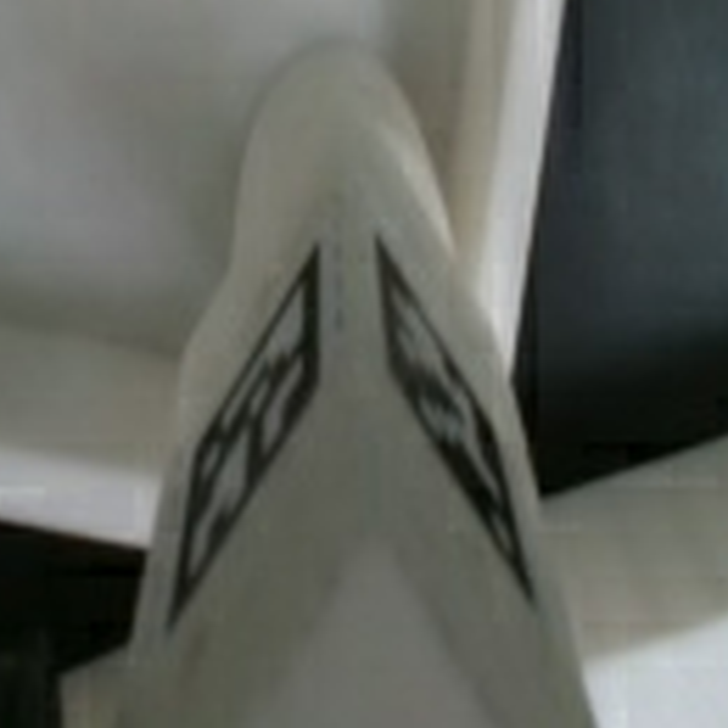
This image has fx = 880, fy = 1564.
Is it point (607,641) or point (501,506) that's farther from the camera? Point (607,641) is the more distant one.
I'm trying to tell which is farther from the camera, point (596,417) or point (47,417). Point (596,417) sits farther back.
Let me know the depth of point (294,86). 14.0 cm, roughly.
From where this photo was taken, how far away is point (148,25)? 14.0 cm from the camera.
Can you tell how far point (613,646) is from the camera? The depth is 14.6 cm.
Not the pixel distance, the real one: how far is point (613,646) from point (294,86)? Looks like 7.3 cm.
